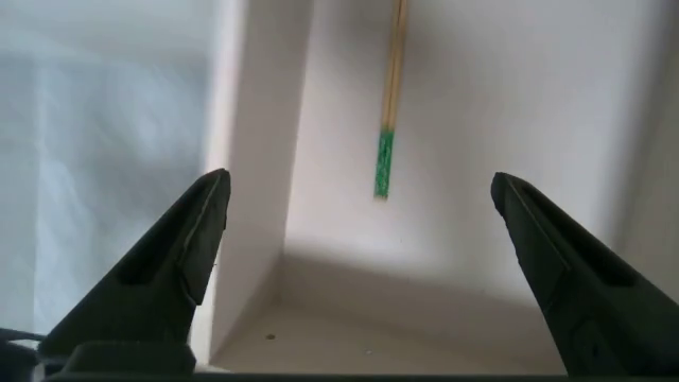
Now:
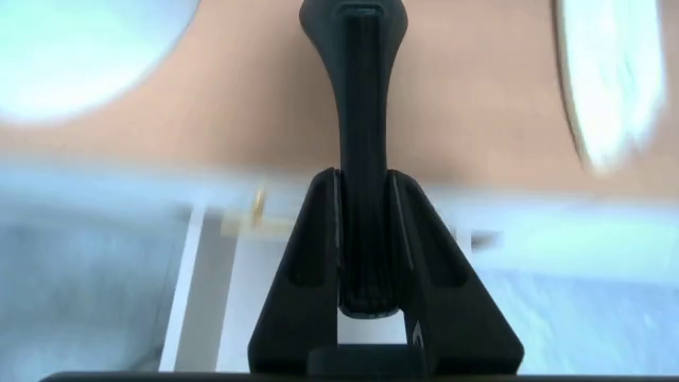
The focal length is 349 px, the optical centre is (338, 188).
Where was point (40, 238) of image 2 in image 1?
[93, 76]
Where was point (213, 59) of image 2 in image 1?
out of view
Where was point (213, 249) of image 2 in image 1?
[272, 36]
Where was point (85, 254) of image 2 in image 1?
[139, 94]
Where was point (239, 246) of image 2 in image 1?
[313, 51]
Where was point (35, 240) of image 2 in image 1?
[88, 78]
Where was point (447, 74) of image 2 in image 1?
out of view
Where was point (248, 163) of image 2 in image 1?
out of view
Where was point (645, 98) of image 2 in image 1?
out of view
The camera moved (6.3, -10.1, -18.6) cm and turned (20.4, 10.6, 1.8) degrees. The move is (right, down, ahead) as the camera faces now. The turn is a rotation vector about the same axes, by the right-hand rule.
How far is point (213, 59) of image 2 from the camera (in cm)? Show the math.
Same point in image 1: out of view, so can't triangulate
Depth ≈ 20.1 cm
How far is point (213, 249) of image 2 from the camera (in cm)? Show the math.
Same point in image 1: (272, 36)
Lens distortion: small
Without the rotation = (272, 36) rotated by (-20.4, -10.6, -1.8) degrees = (207, 168)
Disparity in y = 168 − 249 = -81 px
Pixels from centre = 168 − 188 = -20 px
Depth = (focal length × move down − pixels from centre × move ahead) ÷ disparity = (349 × (-10.1) − (-20) × (-18.6)) ÷ (-81) = (-3524.9 − 372) ÷ (-81) = -3896.9 ÷ (-81) = 48.1 cm
